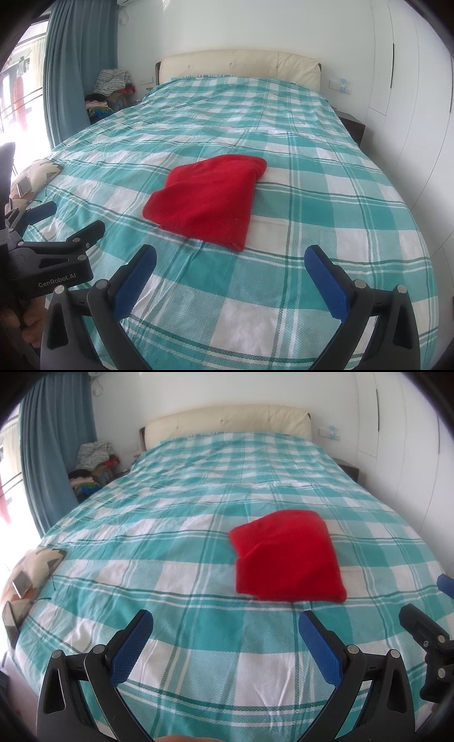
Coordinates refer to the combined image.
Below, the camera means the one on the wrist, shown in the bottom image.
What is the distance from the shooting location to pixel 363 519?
395 millimetres

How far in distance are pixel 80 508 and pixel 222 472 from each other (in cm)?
87.6

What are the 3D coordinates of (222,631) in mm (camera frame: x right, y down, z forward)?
(-3, 103, 242)

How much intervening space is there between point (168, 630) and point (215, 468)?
0.944m

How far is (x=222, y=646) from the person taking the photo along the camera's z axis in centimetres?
22.5

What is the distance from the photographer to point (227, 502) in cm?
51.8

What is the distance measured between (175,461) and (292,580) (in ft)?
4.142

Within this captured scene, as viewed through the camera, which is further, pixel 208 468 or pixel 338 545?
pixel 208 468

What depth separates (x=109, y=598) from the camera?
29.6 cm

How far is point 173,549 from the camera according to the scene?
0.372m

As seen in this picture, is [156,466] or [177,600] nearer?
[177,600]

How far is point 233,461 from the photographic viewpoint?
1011 mm

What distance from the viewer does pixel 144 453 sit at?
1.321m

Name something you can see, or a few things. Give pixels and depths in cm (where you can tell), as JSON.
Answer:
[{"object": "folded red cloth", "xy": [287, 557], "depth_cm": 29.7}, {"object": "patterned cushion", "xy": [31, 568]}]

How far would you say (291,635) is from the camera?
223 mm

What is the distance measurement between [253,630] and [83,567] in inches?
18.27

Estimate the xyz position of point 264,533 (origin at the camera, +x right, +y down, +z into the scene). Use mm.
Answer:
(83, -58, 363)

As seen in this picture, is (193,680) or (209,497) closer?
(193,680)
